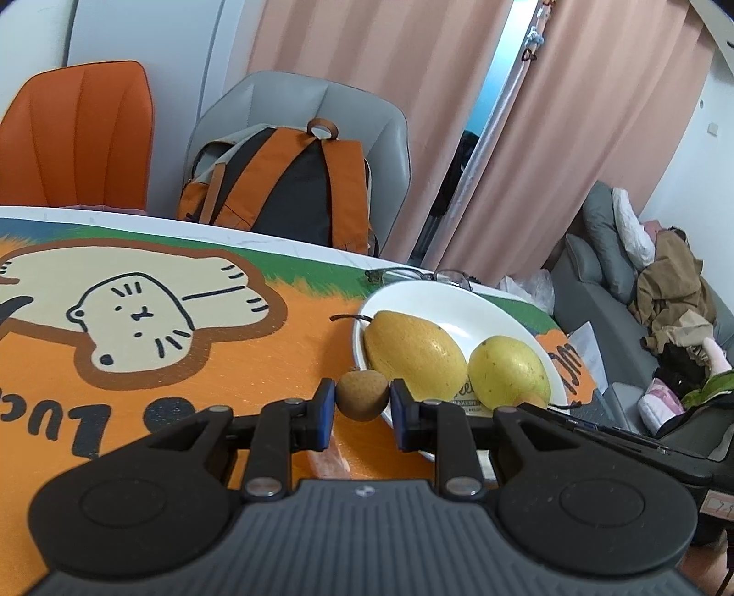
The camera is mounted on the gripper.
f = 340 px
<question>What's the z-distance of the spot at pixel (293, 251) from the camera?</question>
<answer>14.9 inches</answer>
<question>What's the range from the camera to the orange cat-print mat @ (137, 321)?</question>
<answer>9.3 inches</answer>
<question>How far is the darker pear @ (415, 353) from me, looking through this camera?</question>
<answer>9.0 inches</answer>
<question>Identify the one closer to the camera: the backpack @ (293, 193) or the spot at pixel (617, 92).</question>
<answer>the backpack @ (293, 193)</answer>
<question>I'm trying to tell which is farther from the camera, the spot at pixel (215, 222) or the spot at pixel (388, 41).</question>
<answer>the spot at pixel (388, 41)</answer>
<question>How far is the spot at pixel (409, 353) from where the picture was taken?</question>
<answer>9.0 inches</answer>
<question>Which has the larger distance to the camera, the spot at pixel (564, 182) or the spot at pixel (372, 377)?</question>
<answer>the spot at pixel (564, 182)</answer>
